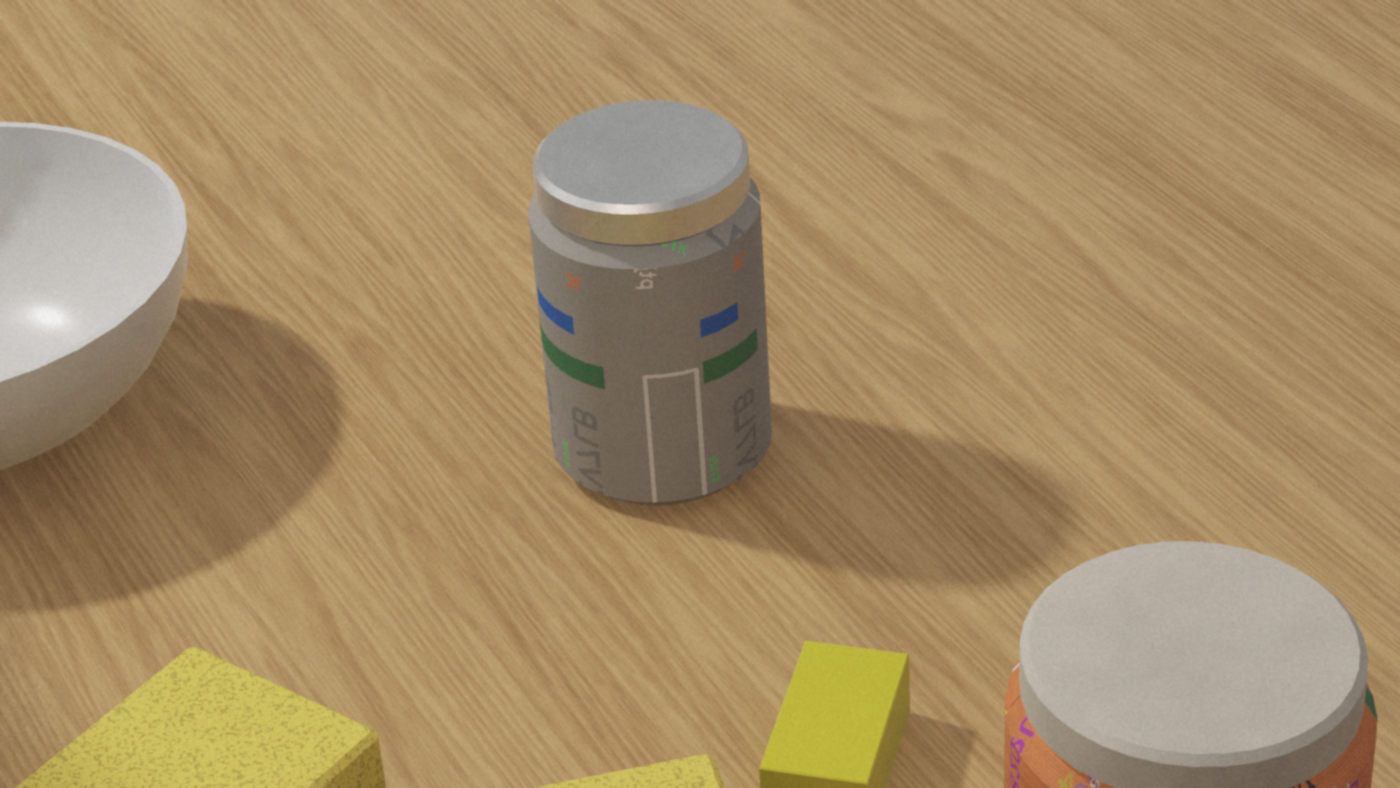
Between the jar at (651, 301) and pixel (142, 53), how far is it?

About 41.0 cm.

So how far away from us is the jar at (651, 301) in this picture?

About 90.1 cm.

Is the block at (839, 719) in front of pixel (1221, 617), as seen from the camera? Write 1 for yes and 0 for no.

0

